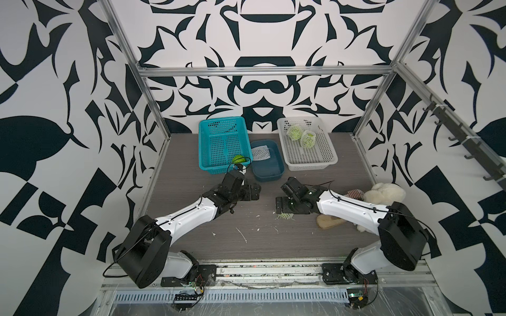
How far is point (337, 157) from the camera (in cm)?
99.0
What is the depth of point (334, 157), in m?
1.001
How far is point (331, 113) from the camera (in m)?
1.178
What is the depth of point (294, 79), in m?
0.991
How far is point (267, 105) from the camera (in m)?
1.117
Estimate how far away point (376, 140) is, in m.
1.095
